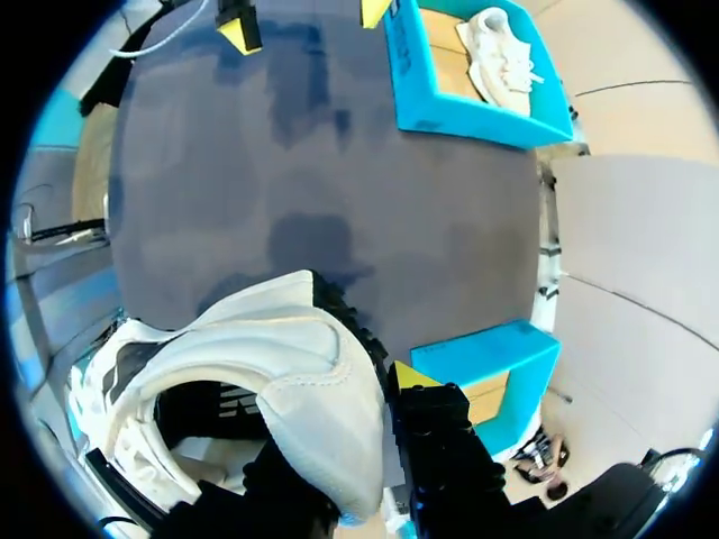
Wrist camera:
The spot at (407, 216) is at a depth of 38.4 centimeters.
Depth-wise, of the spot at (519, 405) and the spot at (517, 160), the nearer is the spot at (517, 160).
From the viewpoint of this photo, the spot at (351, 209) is 36.4 centimeters away.
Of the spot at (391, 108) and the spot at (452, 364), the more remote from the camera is the spot at (452, 364).
